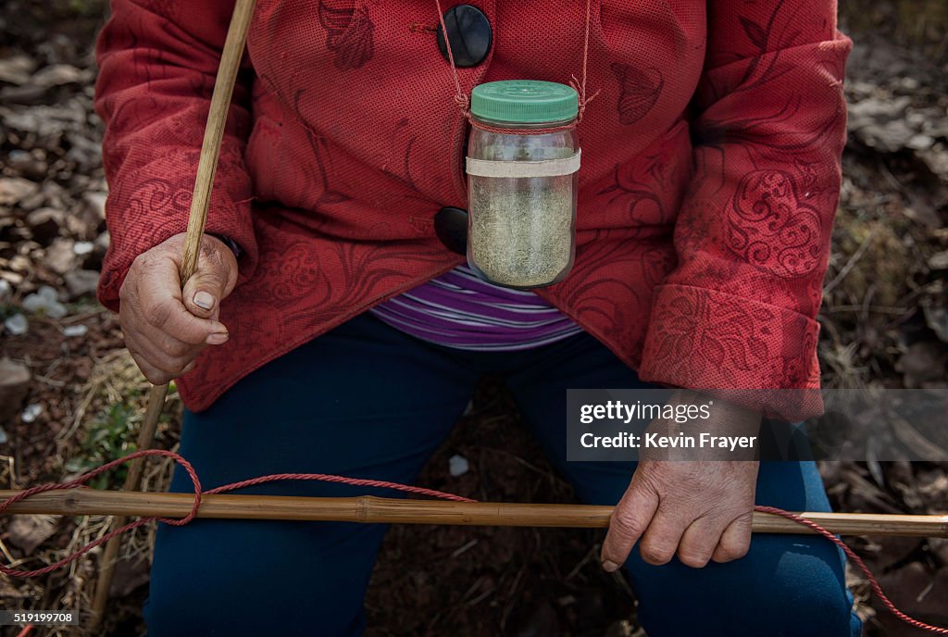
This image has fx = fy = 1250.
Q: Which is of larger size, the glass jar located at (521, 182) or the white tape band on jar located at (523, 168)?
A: The glass jar
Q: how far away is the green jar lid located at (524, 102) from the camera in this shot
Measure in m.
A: 0.780 m
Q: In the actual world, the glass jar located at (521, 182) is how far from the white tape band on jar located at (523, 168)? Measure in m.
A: 0.018 m
